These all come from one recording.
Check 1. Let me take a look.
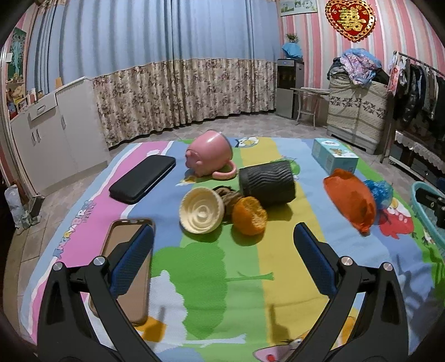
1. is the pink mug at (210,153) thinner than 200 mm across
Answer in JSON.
{"value": true}
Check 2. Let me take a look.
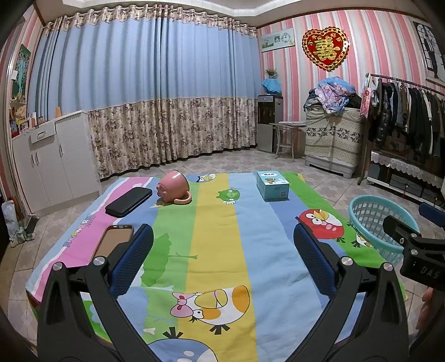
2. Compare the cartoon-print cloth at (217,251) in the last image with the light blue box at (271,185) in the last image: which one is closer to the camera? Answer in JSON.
{"value": "cartoon-print cloth"}
